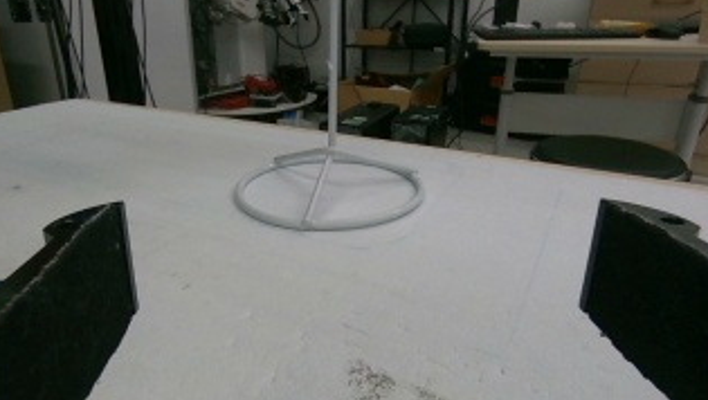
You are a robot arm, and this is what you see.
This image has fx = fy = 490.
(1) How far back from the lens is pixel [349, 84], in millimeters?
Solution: 2830 millimeters
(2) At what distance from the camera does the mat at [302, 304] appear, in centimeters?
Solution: 22.8 centimeters
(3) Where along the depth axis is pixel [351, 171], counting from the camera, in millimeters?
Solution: 401 millimeters
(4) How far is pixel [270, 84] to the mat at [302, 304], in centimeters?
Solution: 308.5 centimeters
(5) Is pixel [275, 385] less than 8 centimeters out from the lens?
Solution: no
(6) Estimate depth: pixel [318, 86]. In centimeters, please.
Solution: 351.9 centimeters
